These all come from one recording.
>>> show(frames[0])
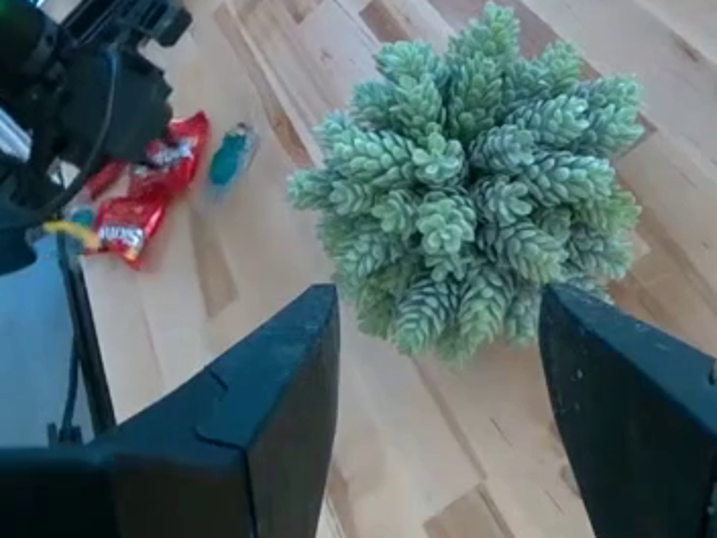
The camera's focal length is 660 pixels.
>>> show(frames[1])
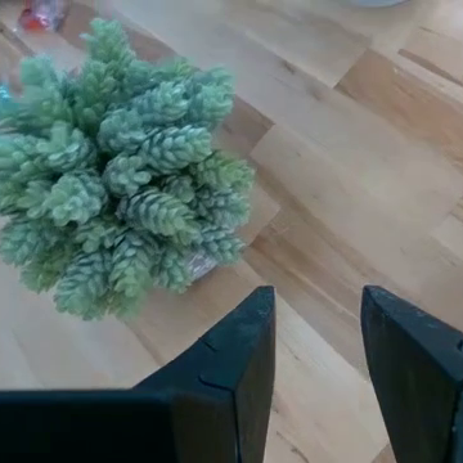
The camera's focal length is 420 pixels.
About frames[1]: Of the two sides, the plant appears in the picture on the left.
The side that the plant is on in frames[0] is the right.
